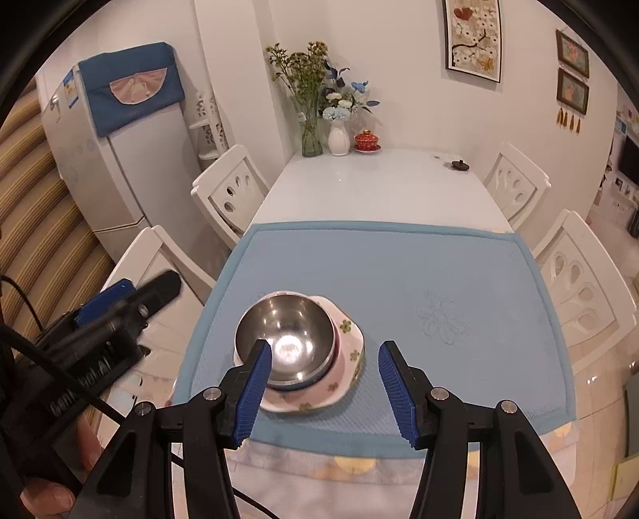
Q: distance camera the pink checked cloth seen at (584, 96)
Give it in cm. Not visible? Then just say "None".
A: None
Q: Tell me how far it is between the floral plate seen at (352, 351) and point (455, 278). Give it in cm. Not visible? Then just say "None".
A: about 27.3 centimeters
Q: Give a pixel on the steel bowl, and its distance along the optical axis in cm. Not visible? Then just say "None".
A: (286, 333), 30.1 centimeters
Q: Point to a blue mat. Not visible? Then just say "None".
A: (459, 279)
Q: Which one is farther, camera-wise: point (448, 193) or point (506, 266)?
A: point (448, 193)
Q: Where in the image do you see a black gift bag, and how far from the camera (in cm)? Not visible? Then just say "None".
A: None
